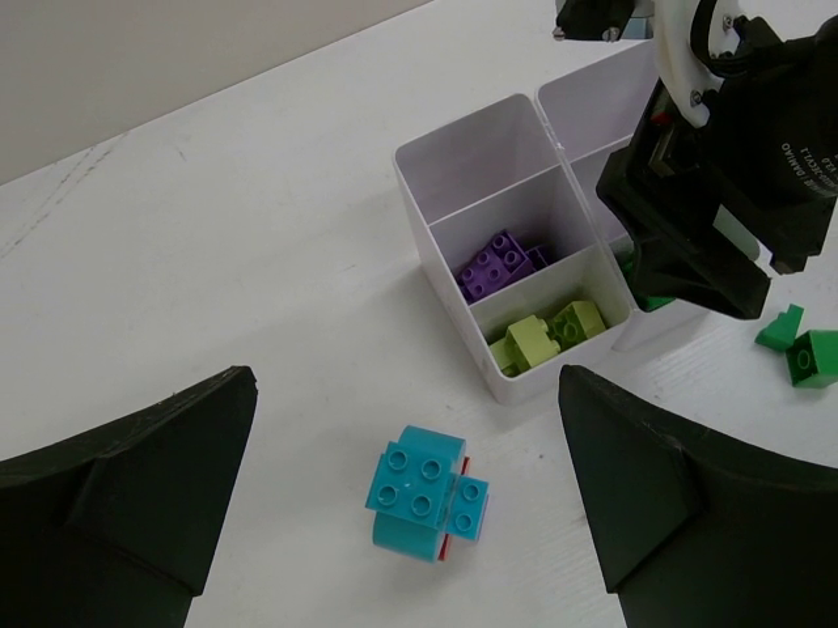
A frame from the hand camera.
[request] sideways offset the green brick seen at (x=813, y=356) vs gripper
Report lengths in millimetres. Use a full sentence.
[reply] Compared with the fingertips, the green brick seen at (x=813, y=356) sits off to the side by 265 millimetres right.
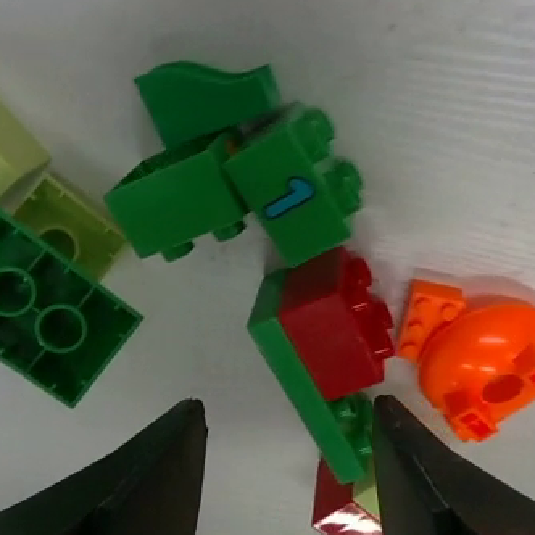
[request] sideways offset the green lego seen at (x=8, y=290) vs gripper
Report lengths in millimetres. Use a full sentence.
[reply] Compared with the fingertips, the green lego seen at (x=8, y=290) sits off to the side by 76 millimetres left.
